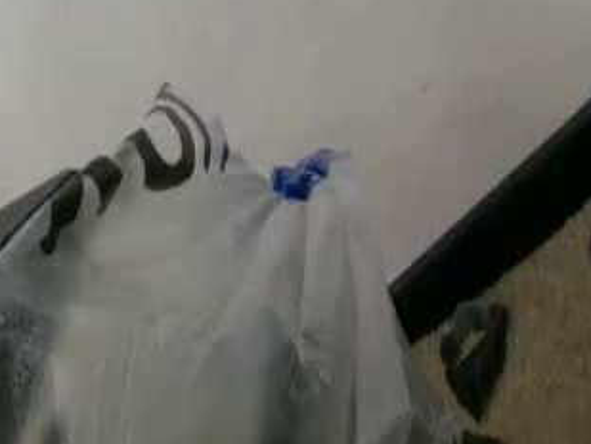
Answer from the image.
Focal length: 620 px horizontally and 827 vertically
Give me the depth of the spot at (196, 64). I need it in centimeters. Roughly is fine.
Answer: 44
Range to the spot at (136, 60)? I need it in centimeters. Roughly is fine.
Answer: 44
The spot at (578, 374) — depth? I need it in centimeters. Roughly is fine.
Answer: 41
Length of the straight line joining the spot at (247, 27) and the spot at (136, 60)? I need it in centimeters. Roughly is fine.
Answer: 9
The spot at (515, 255) — depth? I need it in centimeters. Roughly is fine.
Answer: 48
